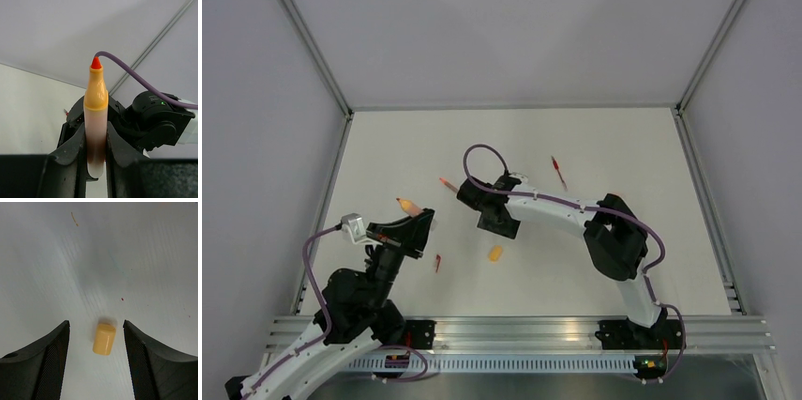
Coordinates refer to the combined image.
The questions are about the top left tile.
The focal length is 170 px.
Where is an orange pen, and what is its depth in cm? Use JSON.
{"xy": [95, 114], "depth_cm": 9.9}
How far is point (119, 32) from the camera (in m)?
0.82
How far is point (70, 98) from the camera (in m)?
0.78
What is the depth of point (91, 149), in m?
0.12
